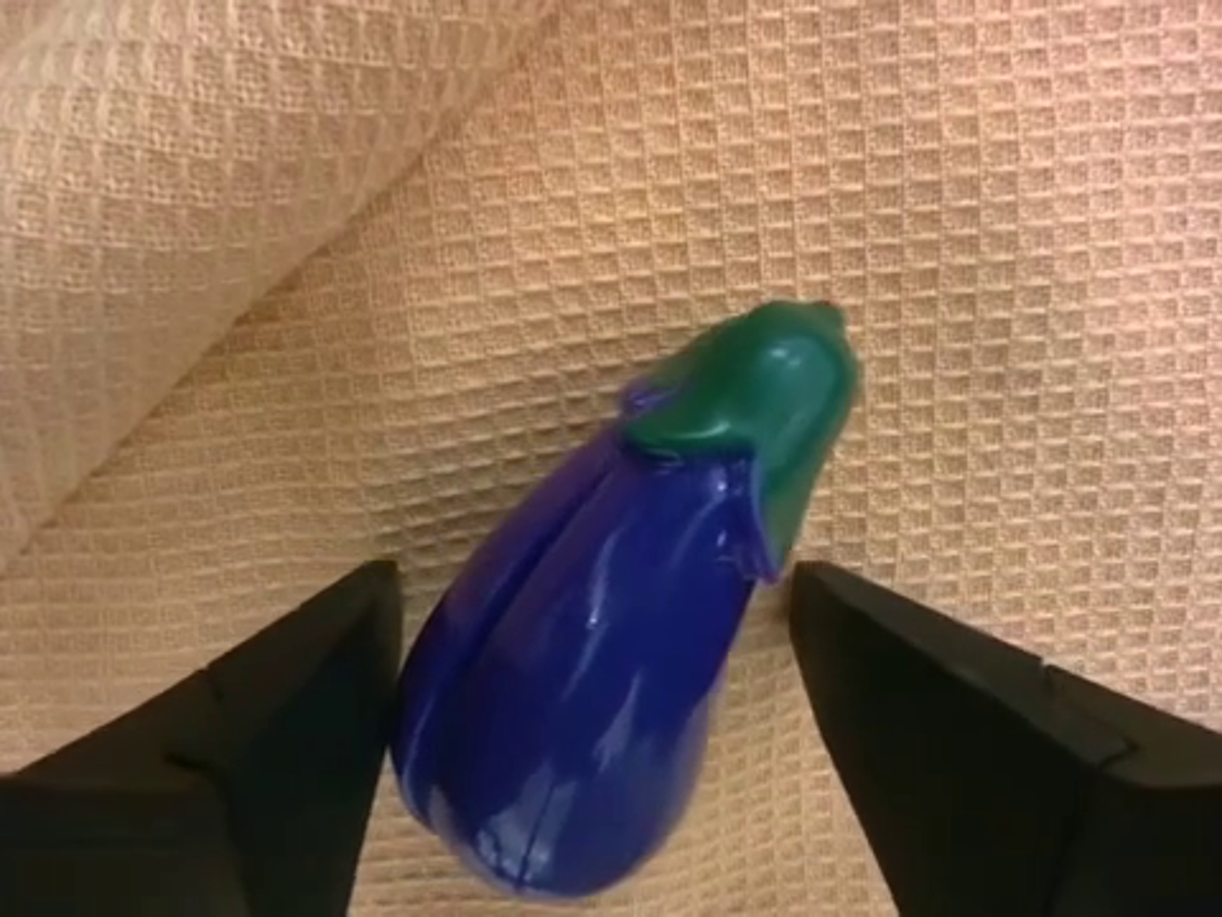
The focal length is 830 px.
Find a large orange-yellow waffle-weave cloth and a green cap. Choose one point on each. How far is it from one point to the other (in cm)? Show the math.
Large orange-yellow waffle-weave cloth: pixel (113, 304), depth ≈ 8.2 cm
Green cap: pixel (770, 390), depth ≈ 8.6 cm
Offset across the image ≈ 6.7 cm
Depth offset = 8.6 - 8.2 = 0.4 cm
Straight-line distance = √(offset across the image² + depth offset²) = √(6.7² + 0.4²) = 6.7 cm
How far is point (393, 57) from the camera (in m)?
0.08
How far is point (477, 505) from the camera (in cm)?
11.0
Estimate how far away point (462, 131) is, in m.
0.10
